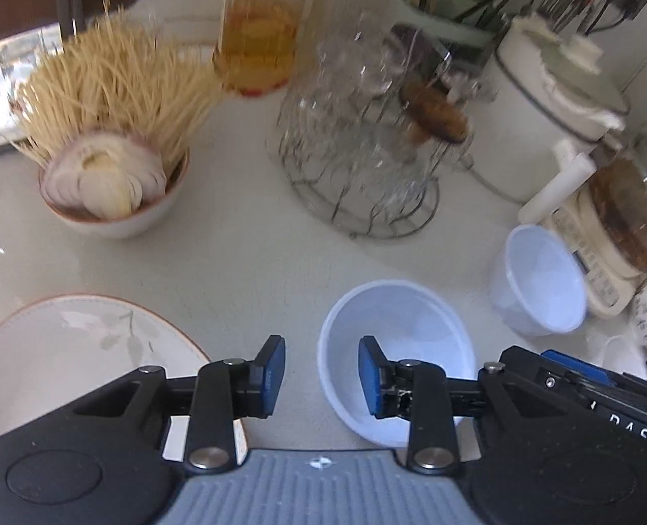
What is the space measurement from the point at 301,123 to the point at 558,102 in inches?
10.26

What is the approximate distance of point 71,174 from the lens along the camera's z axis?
18.5 cm

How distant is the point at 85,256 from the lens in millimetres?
261

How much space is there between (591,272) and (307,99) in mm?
370

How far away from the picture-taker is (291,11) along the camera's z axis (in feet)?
1.08

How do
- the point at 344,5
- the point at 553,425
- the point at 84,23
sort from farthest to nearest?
1. the point at 344,5
2. the point at 84,23
3. the point at 553,425

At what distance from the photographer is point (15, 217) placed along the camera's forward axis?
25.2cm

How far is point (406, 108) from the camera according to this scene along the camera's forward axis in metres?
0.23

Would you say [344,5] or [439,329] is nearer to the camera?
[439,329]

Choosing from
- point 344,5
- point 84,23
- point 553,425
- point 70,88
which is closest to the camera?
point 553,425

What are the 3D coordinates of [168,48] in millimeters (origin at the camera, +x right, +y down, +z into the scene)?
(-119, -164, 243)

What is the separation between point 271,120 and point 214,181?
0.343ft

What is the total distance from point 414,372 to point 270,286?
20.6 cm

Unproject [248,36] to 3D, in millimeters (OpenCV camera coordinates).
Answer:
(-78, -234, 343)

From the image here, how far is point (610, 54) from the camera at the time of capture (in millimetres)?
579

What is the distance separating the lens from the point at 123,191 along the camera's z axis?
0.21 meters

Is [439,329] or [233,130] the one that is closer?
[439,329]

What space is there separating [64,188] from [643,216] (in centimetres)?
55.2

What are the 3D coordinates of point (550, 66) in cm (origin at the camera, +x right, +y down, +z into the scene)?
(22.9, -19.6, 29.9)

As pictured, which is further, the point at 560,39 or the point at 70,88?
the point at 560,39

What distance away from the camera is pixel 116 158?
0.19 meters

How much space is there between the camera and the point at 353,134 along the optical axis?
0.892 ft

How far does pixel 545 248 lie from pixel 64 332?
442mm
